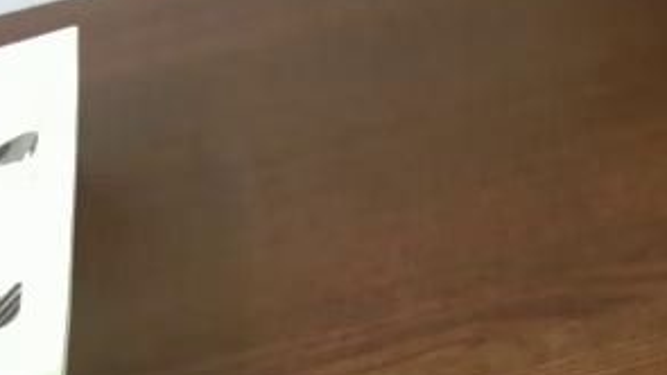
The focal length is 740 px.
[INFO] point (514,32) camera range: 17.2 in
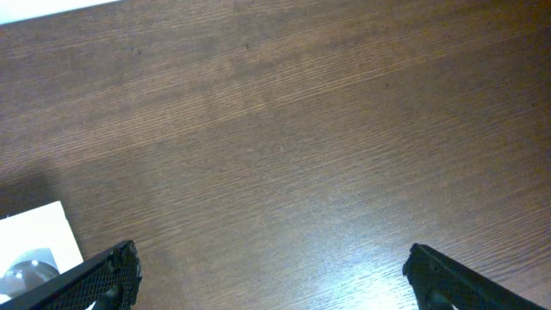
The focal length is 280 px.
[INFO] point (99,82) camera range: 11.0 in
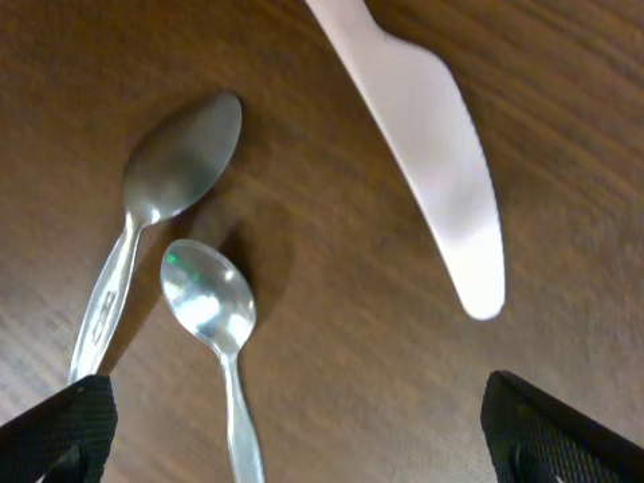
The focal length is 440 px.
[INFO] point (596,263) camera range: 4.7 in
